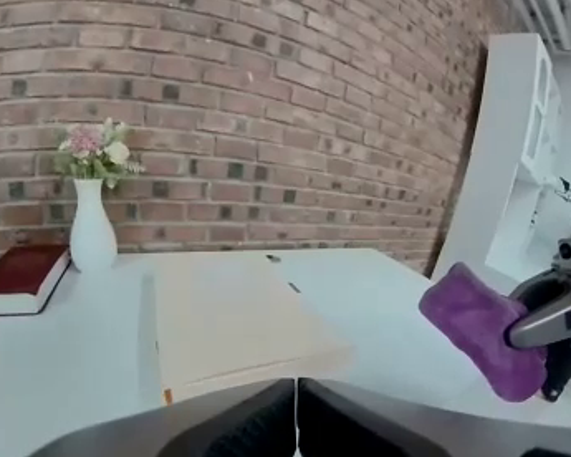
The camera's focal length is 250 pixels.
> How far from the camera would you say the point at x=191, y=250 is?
The camera is separated from the point at x=191, y=250 by 70.3 cm.
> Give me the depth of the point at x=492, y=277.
The z-distance from the camera to the point at x=492, y=277 is 99.6 cm.
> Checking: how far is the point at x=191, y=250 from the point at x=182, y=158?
Going straight from the point at x=191, y=250 to the point at x=182, y=158 covers 25.9 cm.
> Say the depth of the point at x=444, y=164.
The point at x=444, y=164 sits 114.3 cm from the camera.
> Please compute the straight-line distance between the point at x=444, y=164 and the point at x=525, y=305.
The direct distance between the point at x=444, y=164 and the point at x=525, y=305 works out to 117.3 cm.
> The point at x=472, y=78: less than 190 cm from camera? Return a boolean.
true
